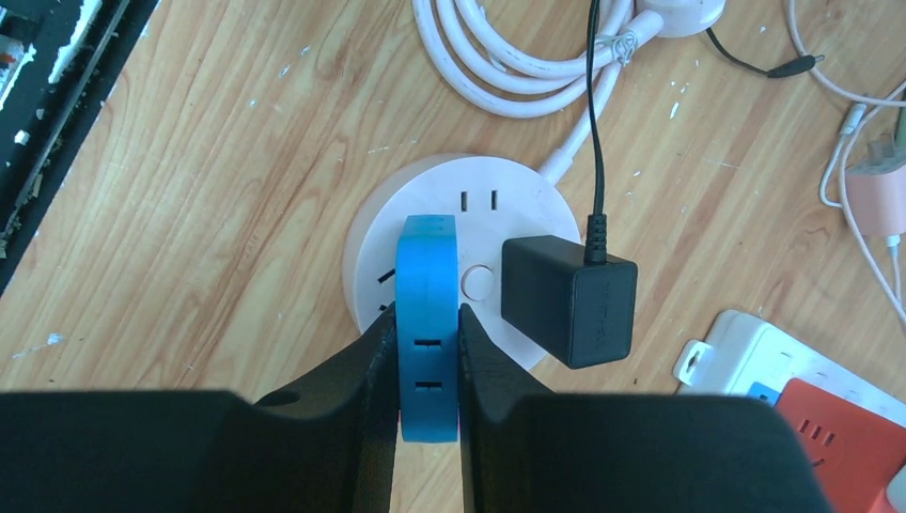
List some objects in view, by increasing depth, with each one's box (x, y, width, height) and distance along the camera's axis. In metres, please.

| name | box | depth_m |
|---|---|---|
| black power adapter | [501, 236, 137, 133] | 0.136 |
| black metal frame | [0, 0, 157, 294] | 0.151 |
| round white power strip | [343, 155, 237, 215] | 0.179 |
| white charging cable | [412, 0, 251, 184] | 0.200 |
| red plug adapter | [776, 379, 130, 134] | 0.234 |
| white power strip | [673, 310, 233, 118] | 0.257 |
| white charging cable | [819, 103, 47, 105] | 0.275 |

